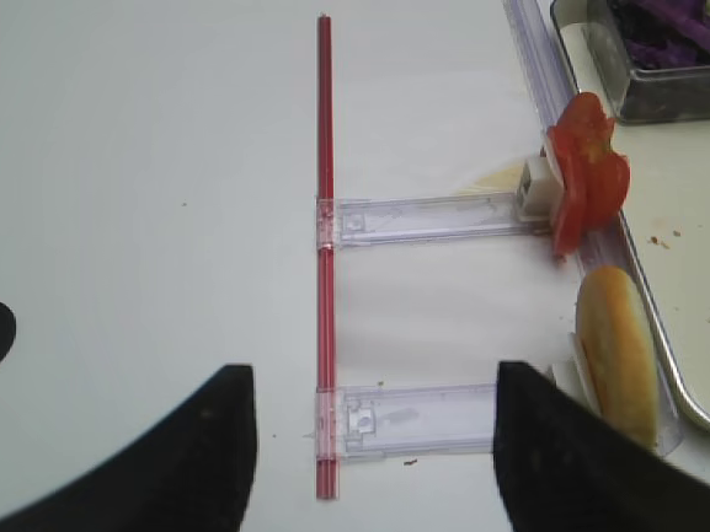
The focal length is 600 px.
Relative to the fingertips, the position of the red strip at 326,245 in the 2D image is higher.
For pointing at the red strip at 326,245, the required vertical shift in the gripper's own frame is down.
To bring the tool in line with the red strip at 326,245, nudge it left.
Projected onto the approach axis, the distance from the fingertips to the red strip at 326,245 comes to 27.2 centimeters.
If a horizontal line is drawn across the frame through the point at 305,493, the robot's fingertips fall above it.
